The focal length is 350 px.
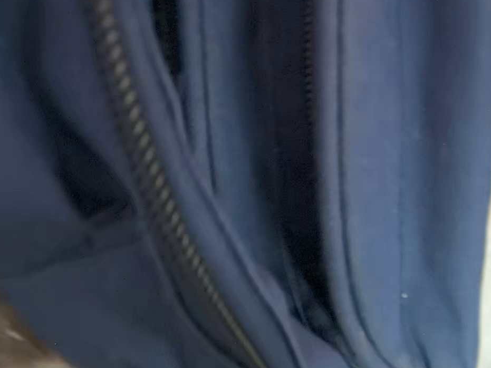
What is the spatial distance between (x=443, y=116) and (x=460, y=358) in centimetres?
5.5

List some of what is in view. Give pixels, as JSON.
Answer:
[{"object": "zipper", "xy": [143, 147]}]

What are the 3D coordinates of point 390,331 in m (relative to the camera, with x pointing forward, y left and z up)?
(0.076, -0.031, -0.030)

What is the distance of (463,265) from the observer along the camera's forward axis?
0.271 ft

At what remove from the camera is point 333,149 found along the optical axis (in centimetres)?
6.5

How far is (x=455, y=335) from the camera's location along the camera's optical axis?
85 mm

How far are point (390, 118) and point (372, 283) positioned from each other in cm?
3.0

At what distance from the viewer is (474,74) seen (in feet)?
0.249

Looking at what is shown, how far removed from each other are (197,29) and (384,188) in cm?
4.4

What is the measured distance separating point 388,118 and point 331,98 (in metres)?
0.013

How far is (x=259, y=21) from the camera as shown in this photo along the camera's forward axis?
2.68 inches

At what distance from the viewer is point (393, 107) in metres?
0.071

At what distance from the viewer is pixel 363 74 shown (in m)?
0.066

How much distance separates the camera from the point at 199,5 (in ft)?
0.211

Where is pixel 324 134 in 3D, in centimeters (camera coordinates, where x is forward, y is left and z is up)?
(6.5, -1.4, 0.8)
